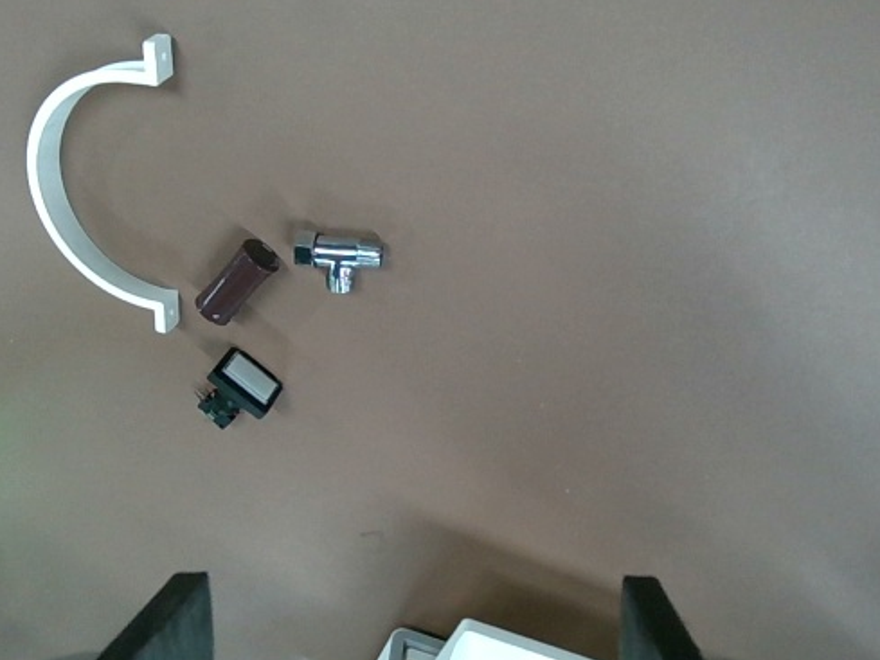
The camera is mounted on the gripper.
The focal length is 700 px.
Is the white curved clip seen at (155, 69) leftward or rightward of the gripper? left
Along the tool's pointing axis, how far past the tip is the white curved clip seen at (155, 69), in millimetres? about 268 millimetres
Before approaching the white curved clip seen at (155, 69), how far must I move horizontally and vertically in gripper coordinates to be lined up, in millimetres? 172 millimetres left, 208 millimetres up
